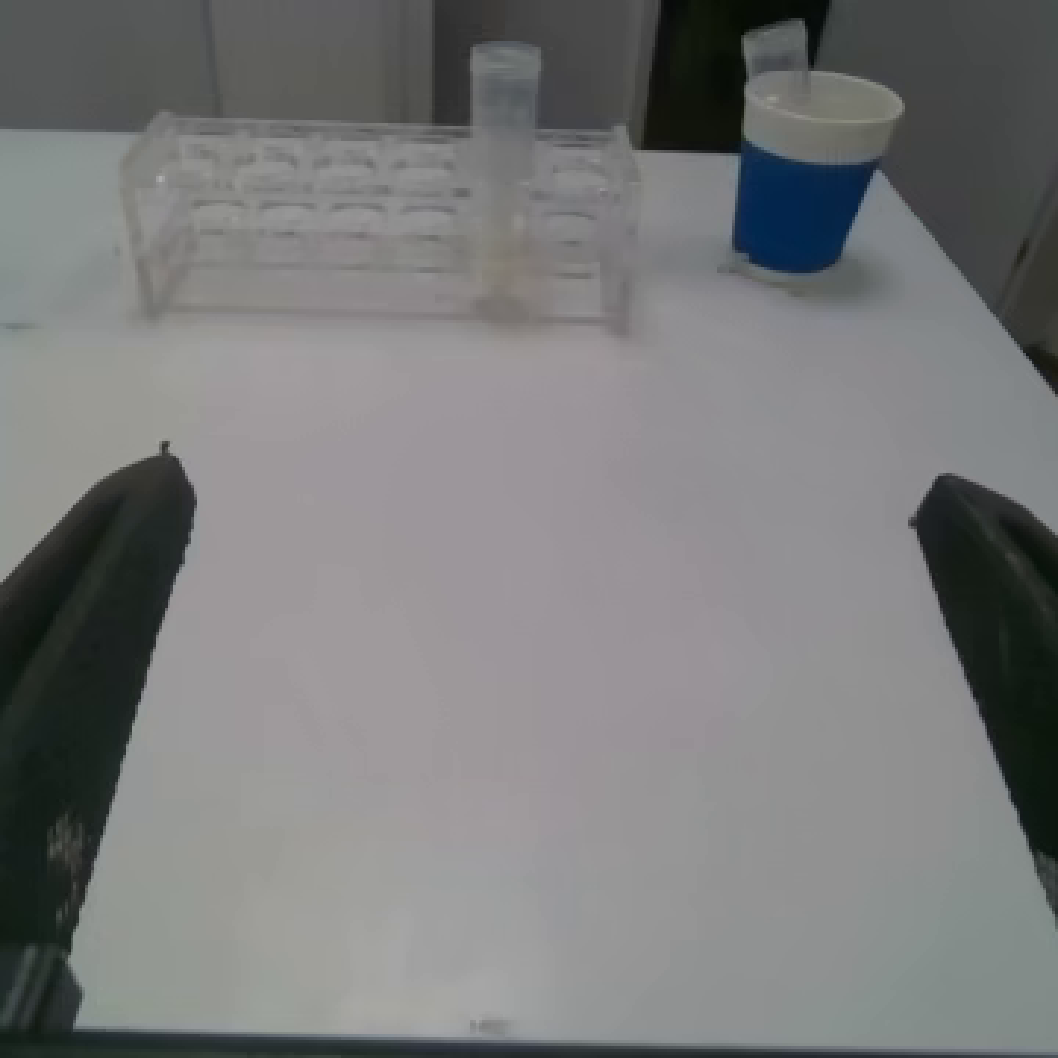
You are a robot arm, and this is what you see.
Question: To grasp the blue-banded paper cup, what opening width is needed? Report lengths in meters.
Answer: 0.062

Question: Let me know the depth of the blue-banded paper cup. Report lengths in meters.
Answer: 0.455

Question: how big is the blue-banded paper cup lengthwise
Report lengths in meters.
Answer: 0.105

